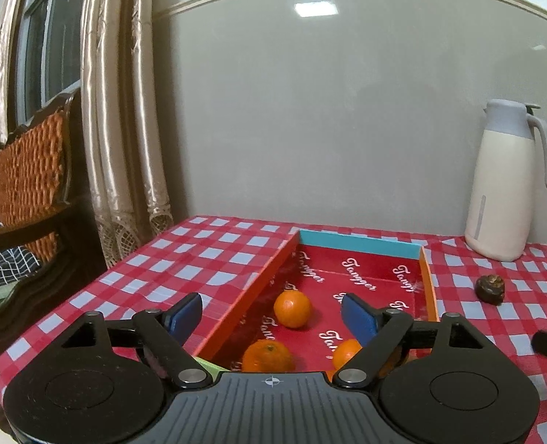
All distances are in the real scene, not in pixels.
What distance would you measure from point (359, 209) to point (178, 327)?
1.631ft

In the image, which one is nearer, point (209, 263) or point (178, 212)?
point (209, 263)

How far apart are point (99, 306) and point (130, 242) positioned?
1.028 feet

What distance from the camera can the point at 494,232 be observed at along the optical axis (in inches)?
13.25

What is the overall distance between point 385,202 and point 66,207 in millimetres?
759

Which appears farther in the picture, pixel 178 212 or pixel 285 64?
pixel 178 212

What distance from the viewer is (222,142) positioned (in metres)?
0.593

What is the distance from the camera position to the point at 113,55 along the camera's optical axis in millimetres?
455

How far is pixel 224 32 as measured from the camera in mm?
499

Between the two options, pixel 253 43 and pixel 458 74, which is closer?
pixel 458 74

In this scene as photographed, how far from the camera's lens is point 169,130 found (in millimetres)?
624

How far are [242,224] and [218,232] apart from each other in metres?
0.056

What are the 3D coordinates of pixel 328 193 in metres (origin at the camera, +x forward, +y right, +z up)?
(0.554, 0.113, 0.059)

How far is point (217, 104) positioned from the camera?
56.5 centimetres

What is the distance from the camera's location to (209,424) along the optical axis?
0.140 feet

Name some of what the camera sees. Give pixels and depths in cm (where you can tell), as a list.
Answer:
- checked tablecloth (200, 253): 43.3 cm
- red box (244, 300): 23.2 cm
- wicker chair (25, 169)
- turquoise end wall (359, 244): 33.6 cm

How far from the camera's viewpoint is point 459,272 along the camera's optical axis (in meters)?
0.333

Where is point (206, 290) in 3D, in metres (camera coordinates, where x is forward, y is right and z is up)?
(0.333, -0.086, -0.087)
